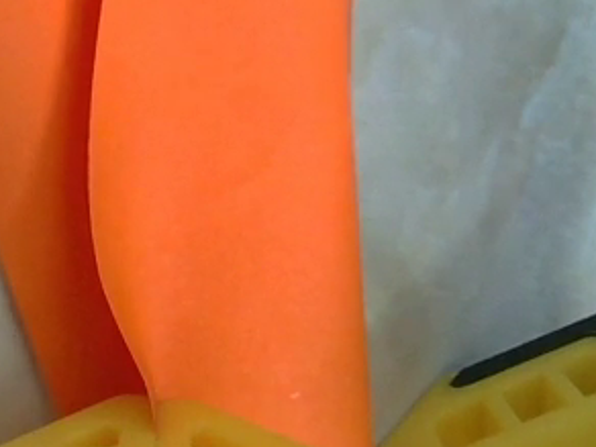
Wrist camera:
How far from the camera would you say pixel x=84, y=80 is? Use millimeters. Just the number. 85
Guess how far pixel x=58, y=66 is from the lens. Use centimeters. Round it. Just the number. 8
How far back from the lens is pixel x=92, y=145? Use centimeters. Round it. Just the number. 9
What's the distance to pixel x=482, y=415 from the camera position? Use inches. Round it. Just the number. 5
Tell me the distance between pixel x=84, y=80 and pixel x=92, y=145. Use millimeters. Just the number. 7
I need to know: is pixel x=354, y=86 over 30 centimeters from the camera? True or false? false
